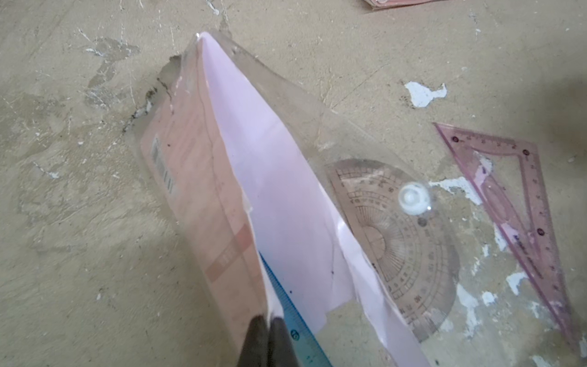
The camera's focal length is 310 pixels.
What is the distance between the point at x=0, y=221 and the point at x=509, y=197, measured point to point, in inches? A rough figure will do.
12 inches
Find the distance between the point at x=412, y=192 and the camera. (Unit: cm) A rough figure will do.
20 centimetres
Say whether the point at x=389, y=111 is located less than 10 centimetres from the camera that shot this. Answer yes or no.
no
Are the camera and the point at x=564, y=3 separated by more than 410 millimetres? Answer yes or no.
no
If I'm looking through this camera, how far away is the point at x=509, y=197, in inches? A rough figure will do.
8 inches
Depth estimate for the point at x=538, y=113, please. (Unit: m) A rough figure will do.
0.23 metres
